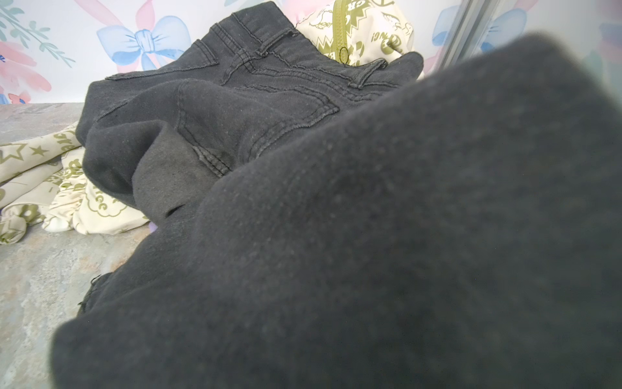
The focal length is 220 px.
How far should the end effector advance along its axis to be level with the charcoal-black garment @ <178, 142>?
I'd say 91 mm.
The cloth @ <370, 33> sits on which side of the fingers, left or right?
It's right for the cloth @ <370, 33>.
Lining up with the charcoal-black garment @ <178, 142> — what's the left/right and up/down move for the gripper?
Move 80 mm left and 49 mm up to align with the charcoal-black garment @ <178, 142>.
